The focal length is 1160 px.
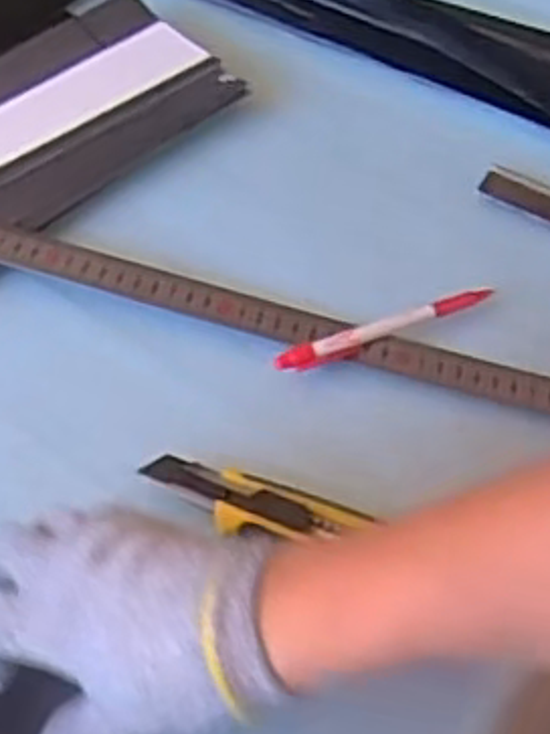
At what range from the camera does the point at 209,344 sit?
2.034 feet

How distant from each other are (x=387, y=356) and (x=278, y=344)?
5.8cm

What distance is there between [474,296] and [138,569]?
303mm

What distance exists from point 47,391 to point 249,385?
0.105 metres

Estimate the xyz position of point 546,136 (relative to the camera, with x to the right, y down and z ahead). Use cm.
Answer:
(17.5, -14.9, 75.7)

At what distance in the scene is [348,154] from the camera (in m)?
0.725

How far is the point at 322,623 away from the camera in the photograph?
39.6 centimetres

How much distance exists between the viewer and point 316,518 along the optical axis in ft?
1.783

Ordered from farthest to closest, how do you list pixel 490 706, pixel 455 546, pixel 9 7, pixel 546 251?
1. pixel 9 7
2. pixel 546 251
3. pixel 490 706
4. pixel 455 546

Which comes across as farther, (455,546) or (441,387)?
(441,387)

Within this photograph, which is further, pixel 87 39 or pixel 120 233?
pixel 87 39

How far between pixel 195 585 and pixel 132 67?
1.379 feet

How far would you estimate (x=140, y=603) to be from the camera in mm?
425

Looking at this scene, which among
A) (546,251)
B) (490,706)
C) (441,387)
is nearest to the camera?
(490,706)

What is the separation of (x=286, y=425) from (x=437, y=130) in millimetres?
257

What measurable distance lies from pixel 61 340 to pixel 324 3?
14.21 inches

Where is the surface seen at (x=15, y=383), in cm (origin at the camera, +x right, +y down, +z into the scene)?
(-13.5, 0.8, 59.6)

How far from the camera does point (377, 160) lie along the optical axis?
727 mm

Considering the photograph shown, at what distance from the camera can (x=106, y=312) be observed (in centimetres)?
62.3

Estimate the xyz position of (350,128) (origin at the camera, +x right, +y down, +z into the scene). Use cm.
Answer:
(4.8, -15.3, 74.1)

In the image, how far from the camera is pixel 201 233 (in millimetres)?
678

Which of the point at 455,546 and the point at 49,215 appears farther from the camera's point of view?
the point at 49,215

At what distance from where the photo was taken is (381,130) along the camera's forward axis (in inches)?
29.16
